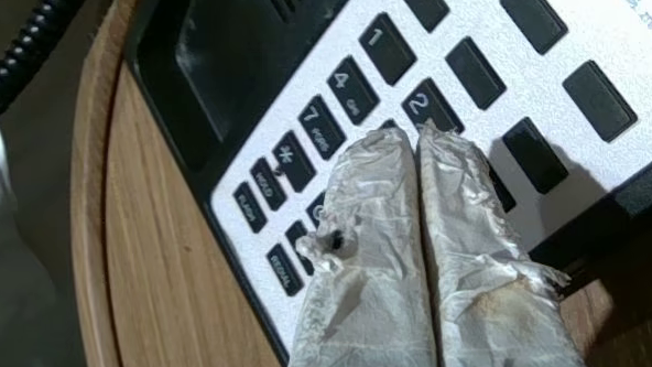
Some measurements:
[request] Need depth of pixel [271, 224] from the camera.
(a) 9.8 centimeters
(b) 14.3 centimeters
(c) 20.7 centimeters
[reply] c
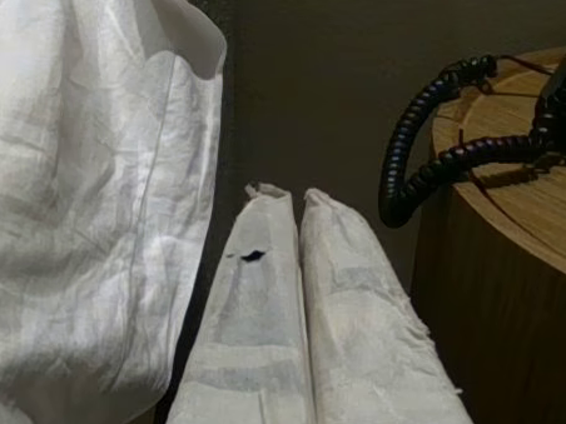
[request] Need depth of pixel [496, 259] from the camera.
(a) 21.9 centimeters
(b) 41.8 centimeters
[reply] b
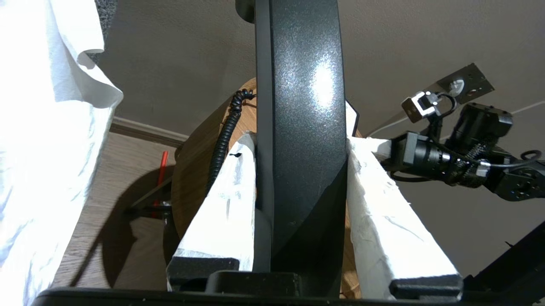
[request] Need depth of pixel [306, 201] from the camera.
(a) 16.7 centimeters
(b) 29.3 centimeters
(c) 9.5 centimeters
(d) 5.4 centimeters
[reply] c
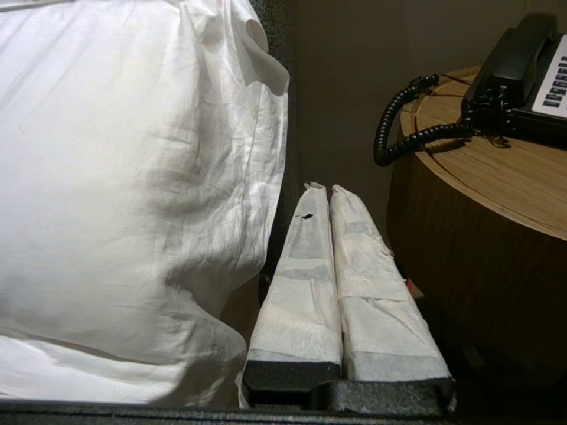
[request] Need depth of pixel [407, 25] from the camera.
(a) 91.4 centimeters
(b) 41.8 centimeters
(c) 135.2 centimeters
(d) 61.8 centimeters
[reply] d
